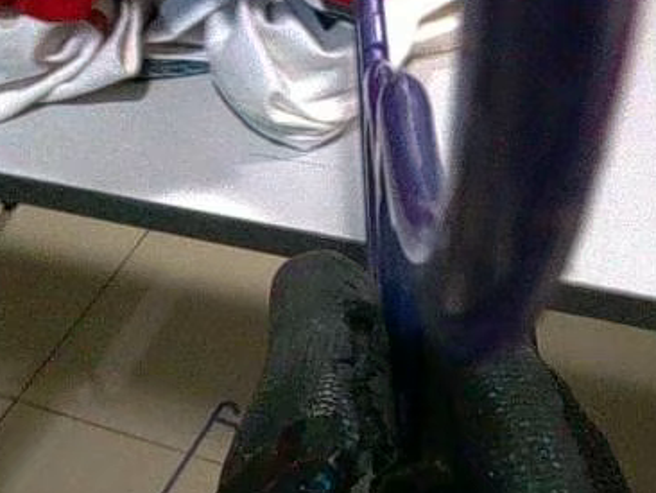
Of the point at (318, 121) and the point at (524, 196), the shallower in depth is the point at (524, 196).
Between the point at (492, 472) and the point at (524, 196), the distance is 1.0 inches.
The distance between the lens and the point at (506, 126) is 2.5 inches.
Of the point at (346, 346) and the point at (120, 375), the lower depth value goes to the point at (346, 346).
The depth of the point at (194, 189) is 11.3 inches.
A straight line from the point at (120, 375) to the point at (318, 121) would be 35.4 inches long.
